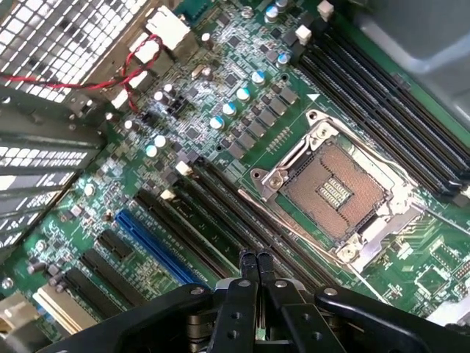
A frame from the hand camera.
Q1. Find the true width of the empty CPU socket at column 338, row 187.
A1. 0.059 m

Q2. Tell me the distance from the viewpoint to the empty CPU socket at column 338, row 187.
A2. 0.199 m

